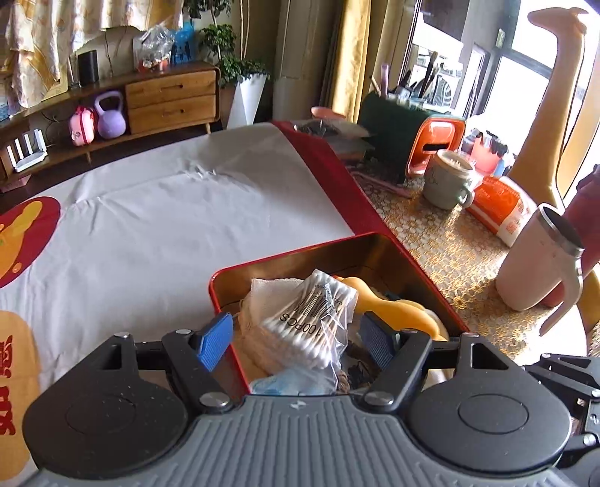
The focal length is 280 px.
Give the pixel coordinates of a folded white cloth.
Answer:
(262, 295)

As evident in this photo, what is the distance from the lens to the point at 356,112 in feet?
4.992

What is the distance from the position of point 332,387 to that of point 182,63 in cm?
181.6

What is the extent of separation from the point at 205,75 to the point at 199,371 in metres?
1.603

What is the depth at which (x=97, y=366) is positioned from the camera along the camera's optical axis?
6.5cm

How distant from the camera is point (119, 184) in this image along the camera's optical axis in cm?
39.4

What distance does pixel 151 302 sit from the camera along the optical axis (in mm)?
259

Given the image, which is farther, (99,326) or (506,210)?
(506,210)

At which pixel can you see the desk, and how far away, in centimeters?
[450,239], 39.5 centimeters

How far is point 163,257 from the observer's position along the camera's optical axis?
11.97 inches

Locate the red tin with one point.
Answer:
(408, 258)

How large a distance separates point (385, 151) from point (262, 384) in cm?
43.5

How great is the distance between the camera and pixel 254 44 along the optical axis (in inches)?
54.04

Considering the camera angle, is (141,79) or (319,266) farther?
(141,79)

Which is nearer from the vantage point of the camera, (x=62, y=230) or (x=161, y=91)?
(x=62, y=230)

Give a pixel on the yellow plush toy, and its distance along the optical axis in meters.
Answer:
(394,306), 0.209 meters

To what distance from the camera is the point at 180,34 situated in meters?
1.193

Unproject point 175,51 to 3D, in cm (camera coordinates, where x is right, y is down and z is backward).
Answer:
(-73.5, -119.8, -126.3)

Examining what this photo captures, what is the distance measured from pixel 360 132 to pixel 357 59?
47.52 inches

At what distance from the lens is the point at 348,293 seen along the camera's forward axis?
21.5 cm

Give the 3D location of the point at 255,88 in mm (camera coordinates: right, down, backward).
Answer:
(-252, -963, -1478)
